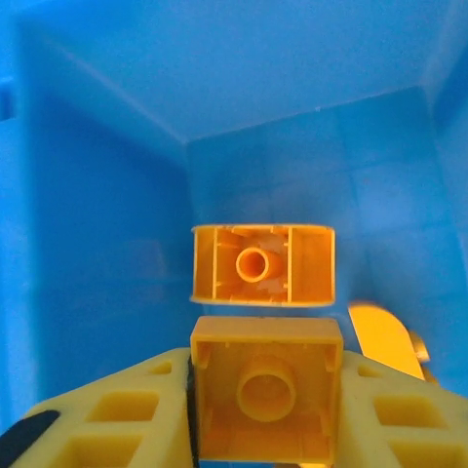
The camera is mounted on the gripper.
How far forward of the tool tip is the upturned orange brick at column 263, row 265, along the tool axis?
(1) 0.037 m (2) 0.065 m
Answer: 2
